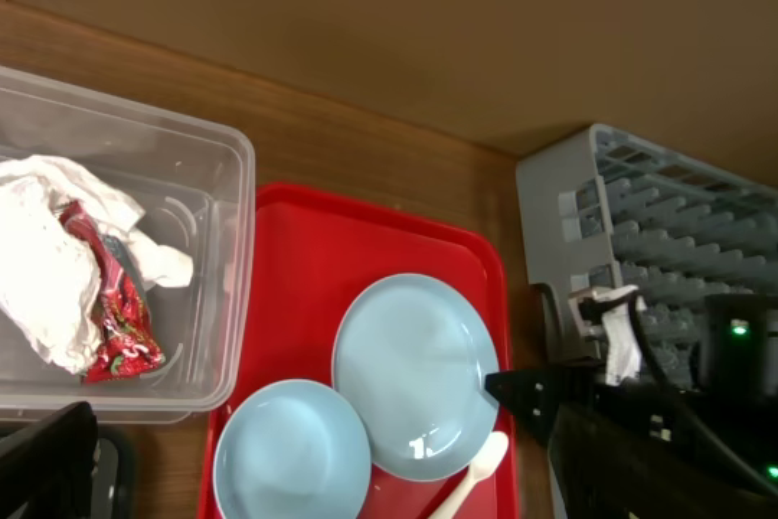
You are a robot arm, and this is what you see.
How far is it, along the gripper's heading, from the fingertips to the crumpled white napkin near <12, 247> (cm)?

19.3 centimetres

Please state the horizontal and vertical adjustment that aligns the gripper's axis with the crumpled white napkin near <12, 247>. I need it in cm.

19.8 centimetres to the left; 4.8 centimetres down

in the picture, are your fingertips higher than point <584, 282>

no

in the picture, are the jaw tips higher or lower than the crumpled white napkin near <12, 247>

lower

